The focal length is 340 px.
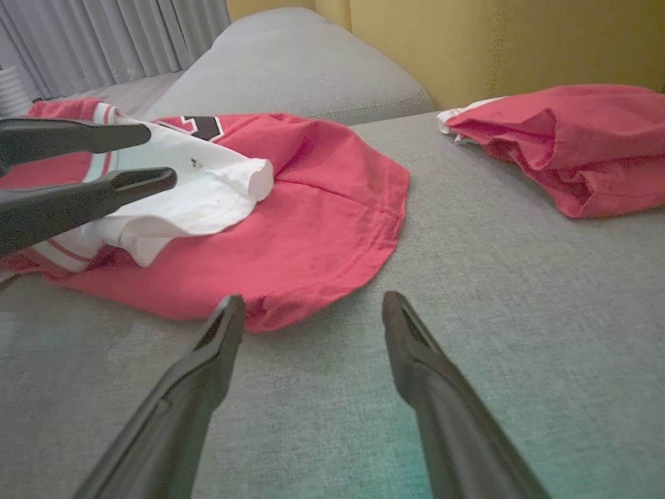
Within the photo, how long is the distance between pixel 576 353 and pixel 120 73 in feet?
12.788

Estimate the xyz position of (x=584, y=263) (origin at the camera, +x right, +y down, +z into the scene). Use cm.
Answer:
(12.4, 0.7, 17.4)

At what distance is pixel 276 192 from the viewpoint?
218 millimetres

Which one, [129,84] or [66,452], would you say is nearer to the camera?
[66,452]

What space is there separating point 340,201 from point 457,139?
0.141m

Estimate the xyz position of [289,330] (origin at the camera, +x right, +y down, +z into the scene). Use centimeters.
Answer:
(-2.0, 3.7, 15.4)

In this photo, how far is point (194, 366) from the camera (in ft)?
0.250

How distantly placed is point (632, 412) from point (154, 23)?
3.759 m

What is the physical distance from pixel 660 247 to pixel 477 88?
42.7 cm

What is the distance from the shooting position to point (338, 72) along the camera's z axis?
637 millimetres

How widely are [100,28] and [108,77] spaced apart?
15.03 inches

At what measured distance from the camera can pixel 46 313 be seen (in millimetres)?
174

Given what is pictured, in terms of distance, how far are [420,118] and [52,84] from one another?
3952 mm

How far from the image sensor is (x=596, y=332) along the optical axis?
144mm

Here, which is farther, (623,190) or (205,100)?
(205,100)

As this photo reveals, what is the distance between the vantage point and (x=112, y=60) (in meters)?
2.980

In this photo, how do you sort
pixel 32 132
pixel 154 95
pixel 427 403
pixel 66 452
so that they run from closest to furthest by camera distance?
pixel 427 403 < pixel 66 452 < pixel 32 132 < pixel 154 95

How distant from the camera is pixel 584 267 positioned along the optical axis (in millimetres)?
172

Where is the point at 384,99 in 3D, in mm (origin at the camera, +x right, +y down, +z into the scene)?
(81, -237, 568)

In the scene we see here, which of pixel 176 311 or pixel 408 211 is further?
pixel 408 211

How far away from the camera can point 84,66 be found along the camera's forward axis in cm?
296.1

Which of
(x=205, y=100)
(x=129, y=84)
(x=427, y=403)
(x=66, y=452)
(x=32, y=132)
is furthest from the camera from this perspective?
(x=129, y=84)

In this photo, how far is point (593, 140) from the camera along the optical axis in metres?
0.190
